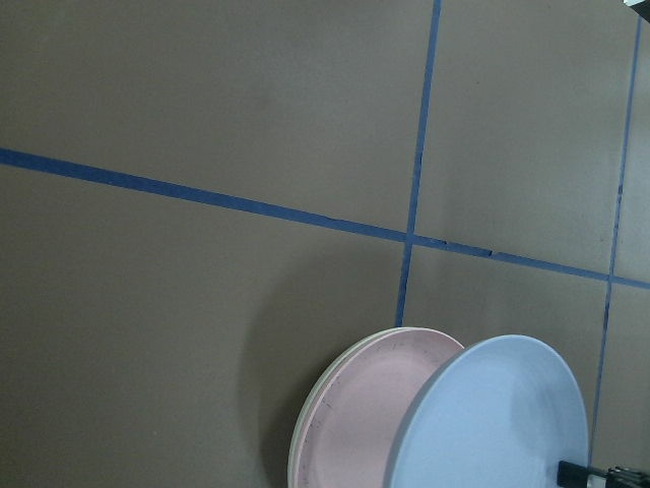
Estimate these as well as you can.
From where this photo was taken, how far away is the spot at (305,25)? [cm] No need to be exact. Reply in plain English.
It's roughly 41 cm from the lens.

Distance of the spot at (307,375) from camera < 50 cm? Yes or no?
yes

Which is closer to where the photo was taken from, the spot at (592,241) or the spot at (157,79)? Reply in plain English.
The spot at (157,79) is closer.

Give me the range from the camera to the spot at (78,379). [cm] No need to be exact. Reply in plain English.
Around 33 cm.

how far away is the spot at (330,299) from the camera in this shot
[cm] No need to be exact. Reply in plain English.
Somewhere near 44 cm.

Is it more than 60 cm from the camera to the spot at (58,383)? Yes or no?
no

